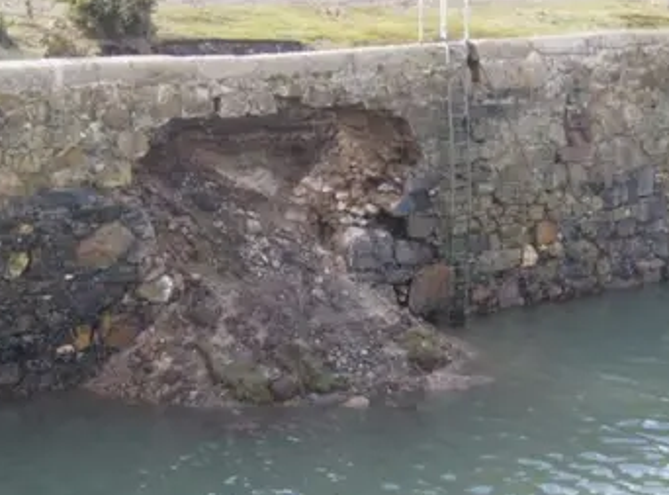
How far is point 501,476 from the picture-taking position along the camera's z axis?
40.6 feet

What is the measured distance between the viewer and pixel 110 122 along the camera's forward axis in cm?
1395

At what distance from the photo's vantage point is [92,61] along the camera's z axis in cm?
1386

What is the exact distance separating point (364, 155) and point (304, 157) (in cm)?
74

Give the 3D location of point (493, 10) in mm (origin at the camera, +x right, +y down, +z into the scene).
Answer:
(2854, -4250, 25354)

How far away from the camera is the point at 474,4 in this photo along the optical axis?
86.9 ft

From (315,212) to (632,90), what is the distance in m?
5.14

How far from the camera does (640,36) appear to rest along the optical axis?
18.8 metres

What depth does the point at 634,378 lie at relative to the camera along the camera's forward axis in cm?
1513

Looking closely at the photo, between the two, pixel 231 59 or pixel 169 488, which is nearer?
pixel 169 488

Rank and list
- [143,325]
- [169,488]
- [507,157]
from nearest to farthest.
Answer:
1. [169,488]
2. [143,325]
3. [507,157]

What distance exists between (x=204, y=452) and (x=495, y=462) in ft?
8.54

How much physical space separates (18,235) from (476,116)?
19.9 feet

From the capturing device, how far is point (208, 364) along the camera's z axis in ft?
45.4

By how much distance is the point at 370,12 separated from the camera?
24.0 meters

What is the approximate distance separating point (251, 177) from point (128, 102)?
2033 mm

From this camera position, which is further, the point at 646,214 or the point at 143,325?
the point at 646,214

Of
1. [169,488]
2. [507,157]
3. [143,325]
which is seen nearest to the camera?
[169,488]

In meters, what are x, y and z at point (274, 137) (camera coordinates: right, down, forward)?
(-0.67, -1.23, 15.72)

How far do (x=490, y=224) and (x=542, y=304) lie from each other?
4.23 ft

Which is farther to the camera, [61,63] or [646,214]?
[646,214]

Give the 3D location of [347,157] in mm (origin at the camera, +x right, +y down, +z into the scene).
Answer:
(146, -1045, 16314)

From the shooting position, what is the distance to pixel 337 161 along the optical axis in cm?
1624
